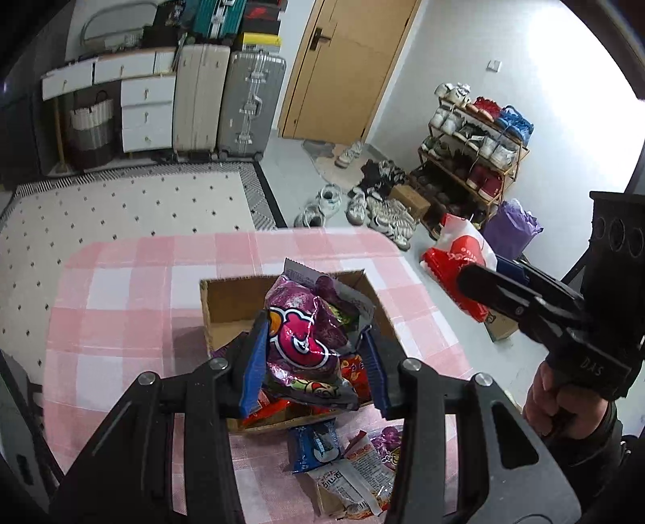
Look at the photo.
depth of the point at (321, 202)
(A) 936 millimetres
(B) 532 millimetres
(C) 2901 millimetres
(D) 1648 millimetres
(D) 1648 millimetres
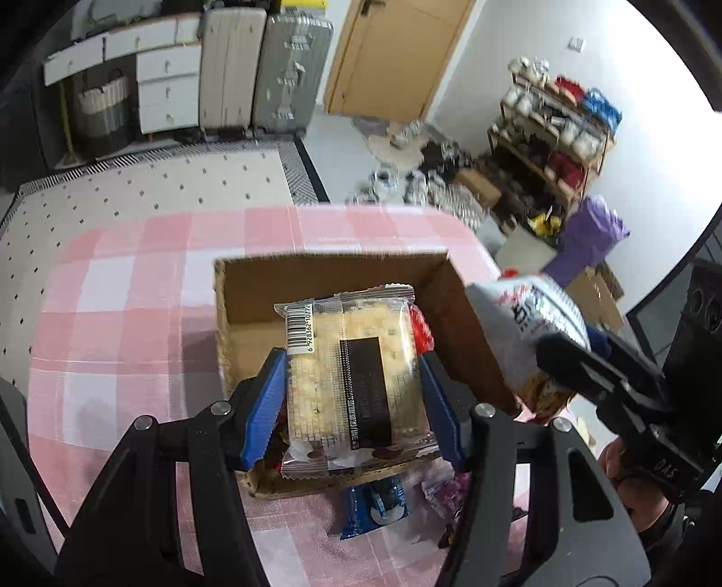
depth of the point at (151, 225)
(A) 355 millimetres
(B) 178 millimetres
(A) 355 millimetres
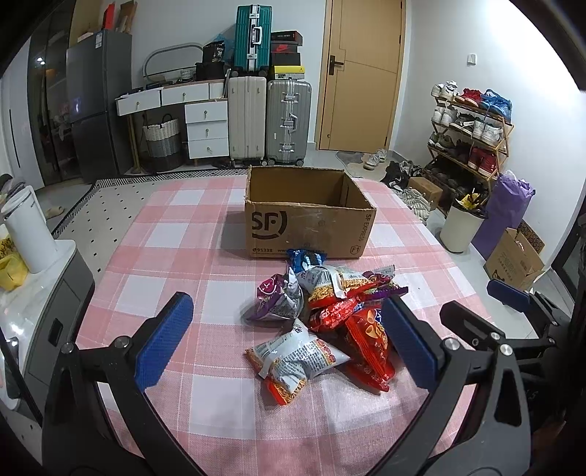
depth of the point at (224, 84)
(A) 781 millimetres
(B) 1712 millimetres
(B) 1712 millimetres
